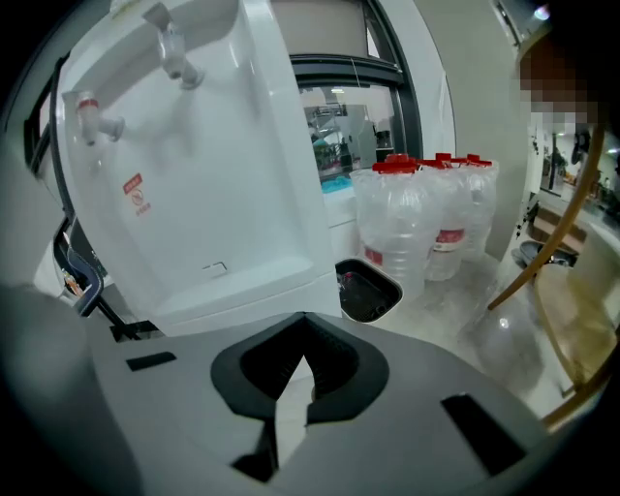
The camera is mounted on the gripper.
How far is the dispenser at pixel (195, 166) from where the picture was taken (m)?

~0.115 meters.

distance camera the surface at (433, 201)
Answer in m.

~0.334 meters.

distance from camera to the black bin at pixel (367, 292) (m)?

~0.449 meters.

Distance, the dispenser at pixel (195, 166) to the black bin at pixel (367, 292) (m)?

~0.513 meters.

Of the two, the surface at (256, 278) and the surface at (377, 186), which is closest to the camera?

The surface at (256, 278).

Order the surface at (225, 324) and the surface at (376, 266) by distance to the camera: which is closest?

The surface at (225, 324).

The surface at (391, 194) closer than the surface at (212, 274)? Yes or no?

No.

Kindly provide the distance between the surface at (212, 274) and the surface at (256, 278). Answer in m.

~0.063 meters.

